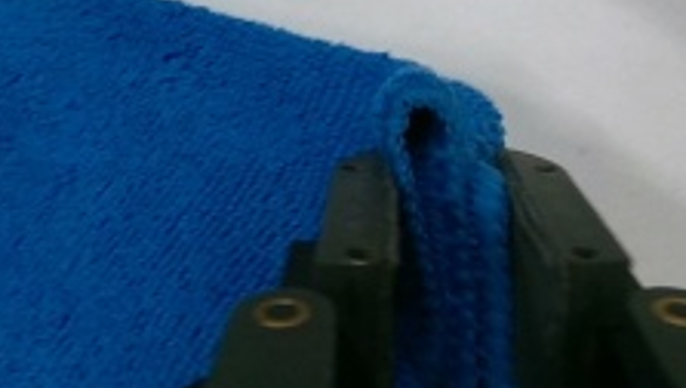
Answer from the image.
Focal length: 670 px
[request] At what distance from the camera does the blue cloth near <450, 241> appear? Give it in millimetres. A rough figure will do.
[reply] 90 millimeters
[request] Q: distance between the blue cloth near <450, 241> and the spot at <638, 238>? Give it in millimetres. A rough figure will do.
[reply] 37 millimeters
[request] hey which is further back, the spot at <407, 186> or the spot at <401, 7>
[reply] The spot at <401, 7>
